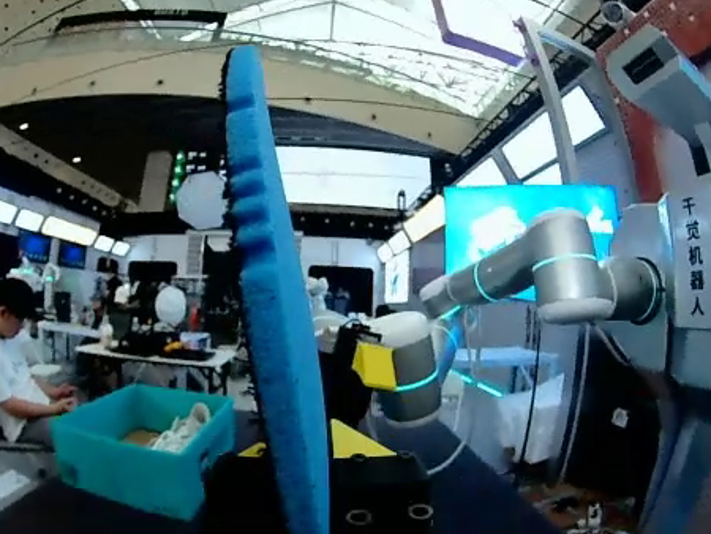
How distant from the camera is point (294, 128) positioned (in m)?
6.005

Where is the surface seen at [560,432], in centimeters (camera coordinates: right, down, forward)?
(128.3, 96.1, 158.1)

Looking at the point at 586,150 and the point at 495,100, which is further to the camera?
the point at 495,100

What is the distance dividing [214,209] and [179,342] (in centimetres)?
302.9

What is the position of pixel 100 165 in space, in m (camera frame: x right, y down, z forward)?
(-5.835, -2.553, 5.872)

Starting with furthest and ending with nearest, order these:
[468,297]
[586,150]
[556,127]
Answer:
[586,150] > [556,127] > [468,297]

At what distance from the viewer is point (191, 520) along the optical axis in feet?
1.293

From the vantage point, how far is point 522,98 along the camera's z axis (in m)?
4.348

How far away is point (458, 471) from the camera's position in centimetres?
65.4

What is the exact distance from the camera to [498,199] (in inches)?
66.25

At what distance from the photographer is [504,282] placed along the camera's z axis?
55.1 cm

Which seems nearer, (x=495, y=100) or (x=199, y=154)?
(x=495, y=100)

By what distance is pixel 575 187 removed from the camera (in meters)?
1.497

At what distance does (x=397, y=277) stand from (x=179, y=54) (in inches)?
233.63

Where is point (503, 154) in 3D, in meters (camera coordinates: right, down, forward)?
(1.970, -1.511, 3.956)

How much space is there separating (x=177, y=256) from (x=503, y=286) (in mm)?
7064

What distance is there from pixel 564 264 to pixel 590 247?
0.064m

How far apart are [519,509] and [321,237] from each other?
6.493m

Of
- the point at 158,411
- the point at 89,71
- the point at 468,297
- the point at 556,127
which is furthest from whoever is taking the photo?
the point at 89,71

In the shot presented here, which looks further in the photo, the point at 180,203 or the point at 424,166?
the point at 424,166

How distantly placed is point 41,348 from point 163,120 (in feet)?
15.463

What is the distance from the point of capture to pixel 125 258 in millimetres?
6065

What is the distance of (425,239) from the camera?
22.091 feet
